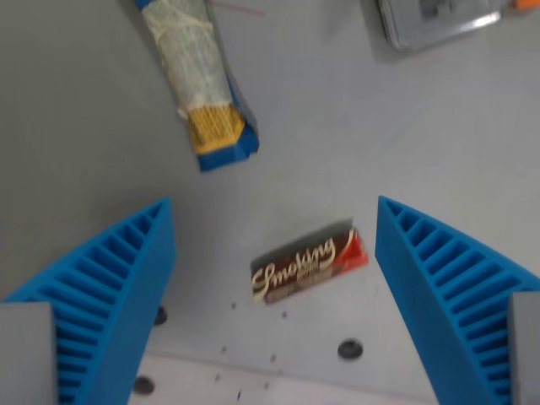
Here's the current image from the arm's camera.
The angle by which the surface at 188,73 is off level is 16 degrees.
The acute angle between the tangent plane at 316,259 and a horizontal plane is 66 degrees.
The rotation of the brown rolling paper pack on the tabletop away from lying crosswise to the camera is 25 degrees.
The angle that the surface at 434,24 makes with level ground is 7 degrees.
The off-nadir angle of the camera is 21 degrees.
